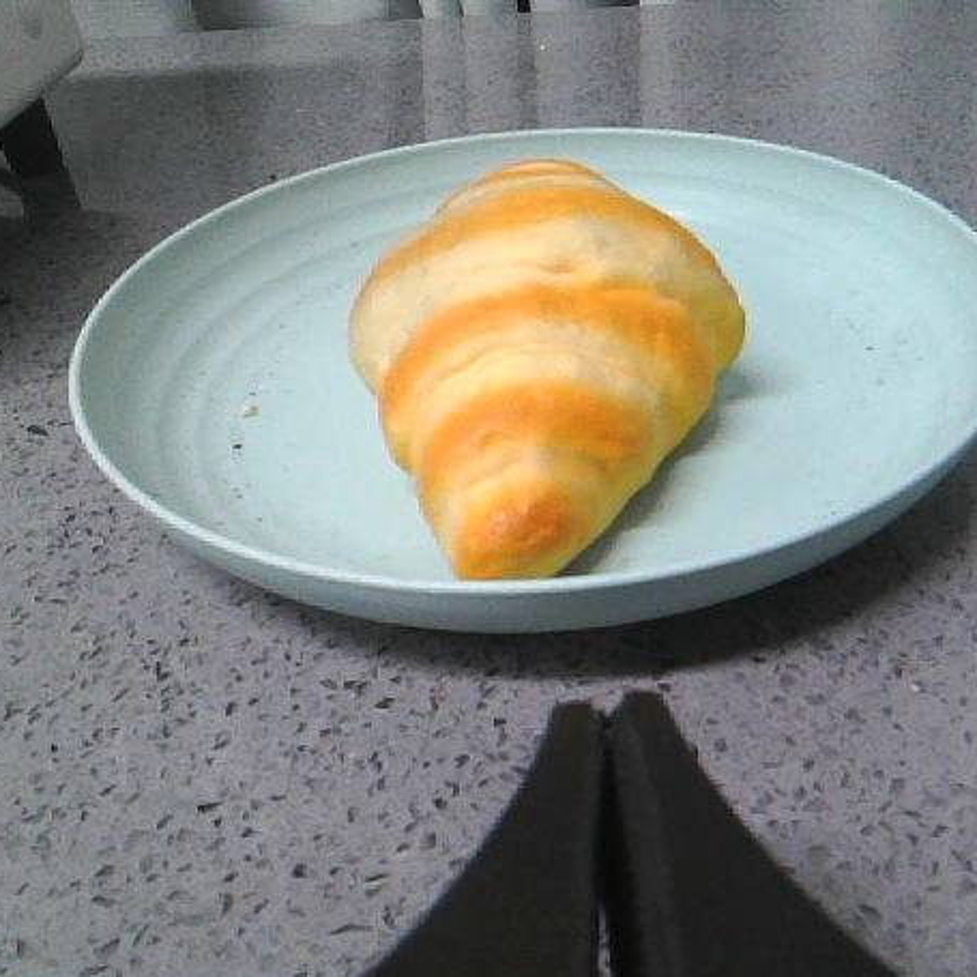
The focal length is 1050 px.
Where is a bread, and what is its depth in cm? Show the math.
Pixel: (546, 333)
Endpoints: (412, 474), (669, 217)
Apparent size = √((669 - 412)² + (474 - 217)²) = 363 px
Real size ≈ 7.3 cm
Distance = focal length × real size / apparent size = 1050 × 7.3 / 363 = 21.1 cm
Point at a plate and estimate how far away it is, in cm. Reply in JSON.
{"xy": [222, 406], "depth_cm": 24.5}
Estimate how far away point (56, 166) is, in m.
0.384
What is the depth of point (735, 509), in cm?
21.2
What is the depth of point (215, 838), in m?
0.159
